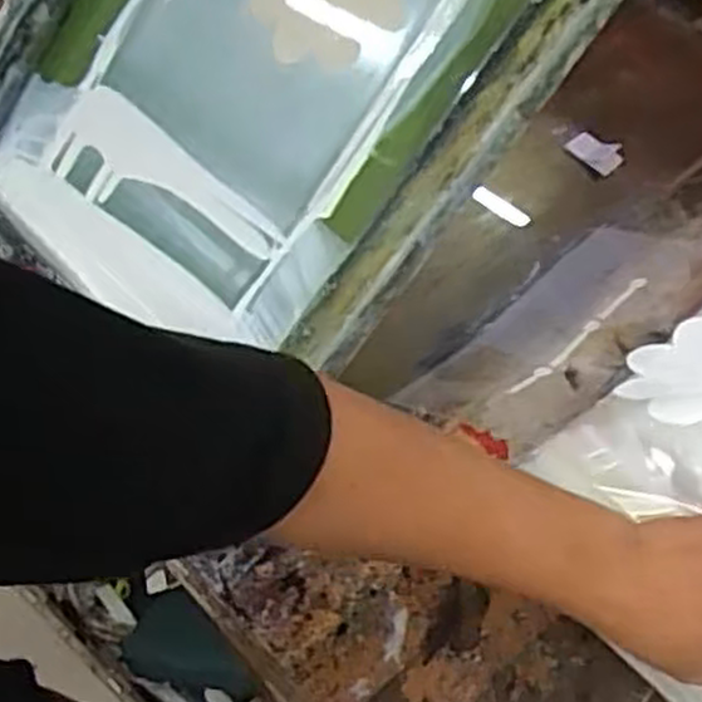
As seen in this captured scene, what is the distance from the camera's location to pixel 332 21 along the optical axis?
25.24 inches

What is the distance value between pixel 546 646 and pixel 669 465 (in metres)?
0.136

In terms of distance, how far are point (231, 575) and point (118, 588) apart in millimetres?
780

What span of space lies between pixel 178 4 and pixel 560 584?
0.477m

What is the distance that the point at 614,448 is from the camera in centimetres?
56.5

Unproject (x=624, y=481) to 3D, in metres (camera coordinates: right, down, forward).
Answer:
(0.156, 0.075, 0.557)

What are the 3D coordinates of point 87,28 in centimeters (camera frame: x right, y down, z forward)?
(-19.4, -23.6, 71.0)

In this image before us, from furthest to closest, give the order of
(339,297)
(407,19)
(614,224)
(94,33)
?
(614,224) → (94,33) → (407,19) → (339,297)

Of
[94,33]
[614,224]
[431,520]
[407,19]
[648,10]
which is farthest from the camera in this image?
[648,10]

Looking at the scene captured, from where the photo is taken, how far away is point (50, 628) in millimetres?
1199

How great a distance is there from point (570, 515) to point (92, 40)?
49.6cm

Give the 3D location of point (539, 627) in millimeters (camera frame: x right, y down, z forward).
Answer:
(117, 172, 596)

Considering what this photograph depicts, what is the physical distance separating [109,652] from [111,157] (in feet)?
2.837

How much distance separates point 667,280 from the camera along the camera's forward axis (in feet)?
2.465

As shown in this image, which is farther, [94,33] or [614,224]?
[614,224]

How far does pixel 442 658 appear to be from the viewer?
585mm

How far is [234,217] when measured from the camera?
2.086 feet

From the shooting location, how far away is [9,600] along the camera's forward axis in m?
1.170

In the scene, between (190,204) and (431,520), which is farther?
(190,204)

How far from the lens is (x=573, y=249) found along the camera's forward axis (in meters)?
0.782

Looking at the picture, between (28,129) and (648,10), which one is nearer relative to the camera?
(28,129)

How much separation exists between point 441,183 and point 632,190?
1.130 feet

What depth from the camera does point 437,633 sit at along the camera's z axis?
1.958 ft
